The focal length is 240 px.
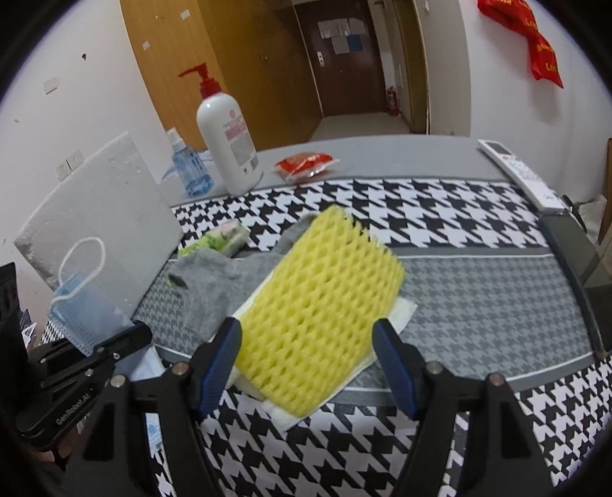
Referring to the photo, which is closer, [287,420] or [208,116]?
[287,420]

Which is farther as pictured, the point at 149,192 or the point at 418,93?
the point at 418,93

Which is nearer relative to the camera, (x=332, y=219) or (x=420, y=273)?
(x=332, y=219)

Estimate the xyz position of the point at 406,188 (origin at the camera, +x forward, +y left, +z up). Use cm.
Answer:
(24.1, -11.4, 8.2)

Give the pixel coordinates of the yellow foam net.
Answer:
(318,306)

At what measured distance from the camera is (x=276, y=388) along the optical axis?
0.365 ft

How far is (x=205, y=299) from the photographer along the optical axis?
0.503ft

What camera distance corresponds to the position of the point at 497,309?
0.124m

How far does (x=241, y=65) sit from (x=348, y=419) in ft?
5.704

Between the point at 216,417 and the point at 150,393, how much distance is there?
86 millimetres

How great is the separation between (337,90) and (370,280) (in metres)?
3.779

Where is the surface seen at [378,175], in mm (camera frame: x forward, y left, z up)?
(270, -91, 106)

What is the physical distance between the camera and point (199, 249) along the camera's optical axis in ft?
0.590

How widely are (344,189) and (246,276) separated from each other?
6.18 inches

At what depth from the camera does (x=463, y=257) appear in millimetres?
163

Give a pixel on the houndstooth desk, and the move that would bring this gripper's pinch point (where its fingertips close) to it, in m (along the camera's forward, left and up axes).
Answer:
(459, 214), offset (0.065, -0.151, 0.082)

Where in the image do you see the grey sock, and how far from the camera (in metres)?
(214, 282), 0.167 metres

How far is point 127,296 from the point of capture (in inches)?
7.83

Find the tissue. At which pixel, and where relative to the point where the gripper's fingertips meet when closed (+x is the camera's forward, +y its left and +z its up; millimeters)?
[401,318], offset (10, -60, -1)

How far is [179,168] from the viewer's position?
1.080 ft

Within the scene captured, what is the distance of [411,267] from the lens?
0.170m
